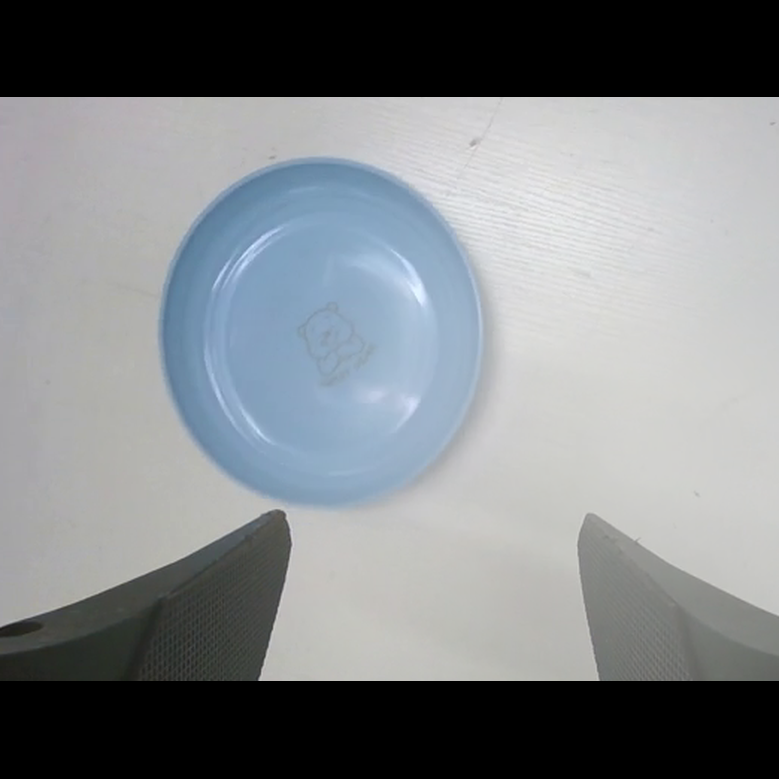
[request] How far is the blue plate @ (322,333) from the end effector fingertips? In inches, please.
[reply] 9.5 inches away.
